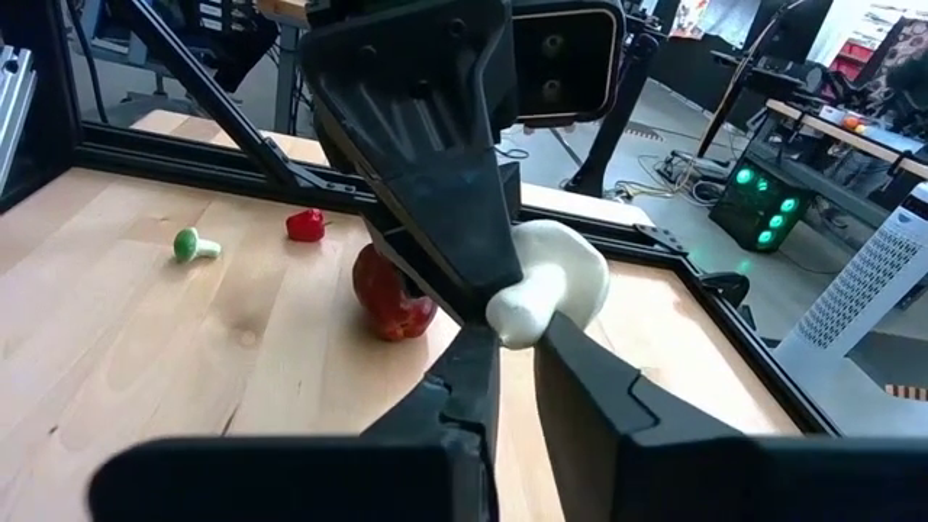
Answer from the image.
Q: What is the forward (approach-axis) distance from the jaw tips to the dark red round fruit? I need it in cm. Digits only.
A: 23
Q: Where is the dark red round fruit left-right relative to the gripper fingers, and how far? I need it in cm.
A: left 7
